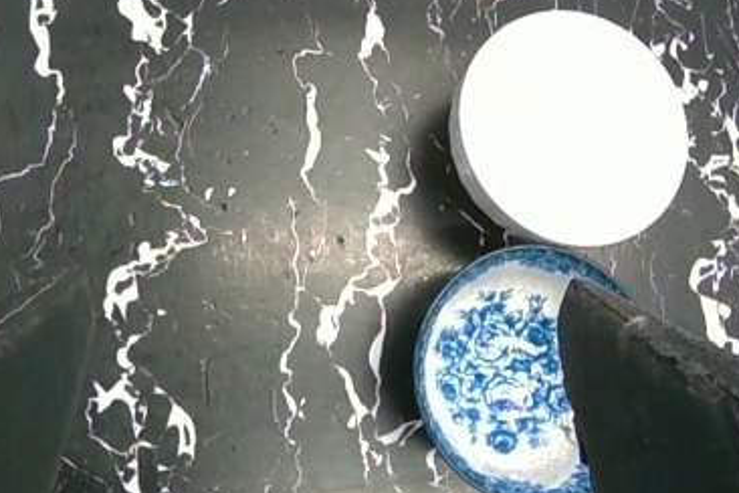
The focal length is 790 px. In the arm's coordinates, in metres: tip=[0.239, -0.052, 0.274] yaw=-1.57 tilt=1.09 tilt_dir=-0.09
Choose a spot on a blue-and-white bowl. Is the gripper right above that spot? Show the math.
Blue-and-white bowl: pixel (491, 380)
Going straight down, the gripper lands at: (238, 329)
Gap right in the image ≈ 0.129 m
Gap up in the image ≈ -0.024 m
Image right, in the arm's axes = (cos(yaw), sin(yaw)) = (cos(-1.57), sin(-1.57)) = (0.001, -1.000)
Image up, in the arm's axes = (-sin(yaw), cos(yaw)) = (1.000, 0.001)
Move = gap right · image right + gap up · image up = 0.129 · (0.001, -1.000) + (-0.024) · (1.000, 0.001) = (-0.024, -0.129) m
Target = tip + move = (0.239, -0.052) + (-0.024, -0.129) = (0.215, -0.181) m
Length of the move = √((-0.024)² + (-0.129)²) = 0.131 m
Lined up (within 0.02 m)? 0.131 ≥ 0.02, so no
